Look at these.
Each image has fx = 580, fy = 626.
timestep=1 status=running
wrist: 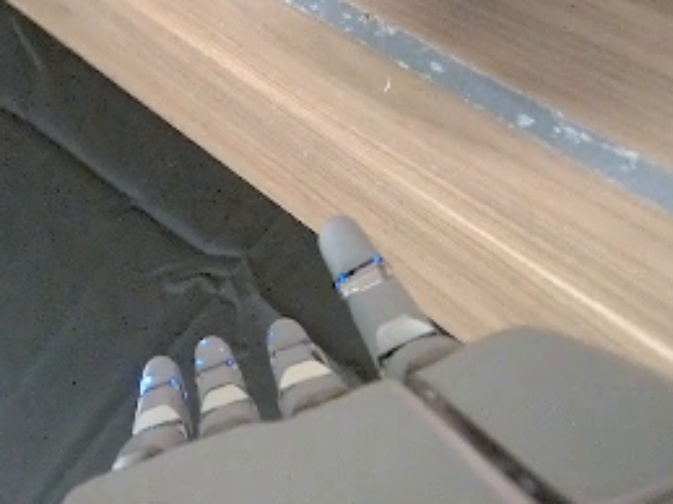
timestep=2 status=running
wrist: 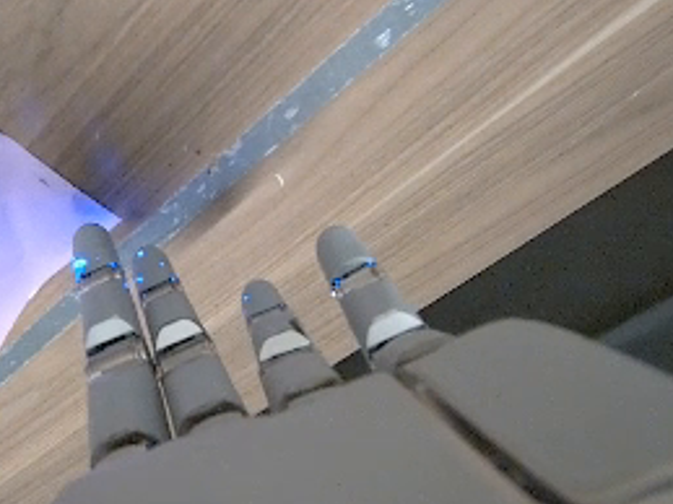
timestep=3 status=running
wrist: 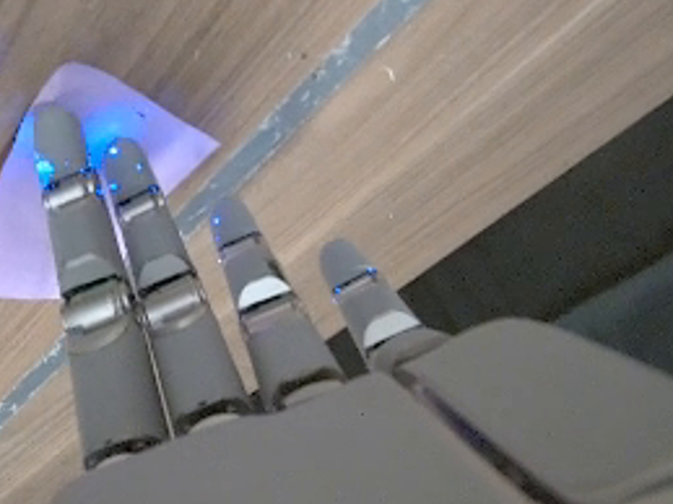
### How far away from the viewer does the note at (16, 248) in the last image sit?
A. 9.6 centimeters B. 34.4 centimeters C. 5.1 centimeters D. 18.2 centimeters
D.

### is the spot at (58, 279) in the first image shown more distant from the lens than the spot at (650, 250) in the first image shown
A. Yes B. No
A.

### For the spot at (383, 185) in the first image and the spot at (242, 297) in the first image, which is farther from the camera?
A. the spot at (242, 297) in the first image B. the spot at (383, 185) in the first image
A.

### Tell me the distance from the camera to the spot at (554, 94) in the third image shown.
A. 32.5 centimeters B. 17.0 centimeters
A.

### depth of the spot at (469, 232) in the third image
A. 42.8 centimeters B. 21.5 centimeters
A.

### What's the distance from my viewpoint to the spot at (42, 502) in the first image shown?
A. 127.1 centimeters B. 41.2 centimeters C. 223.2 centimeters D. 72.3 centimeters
B.

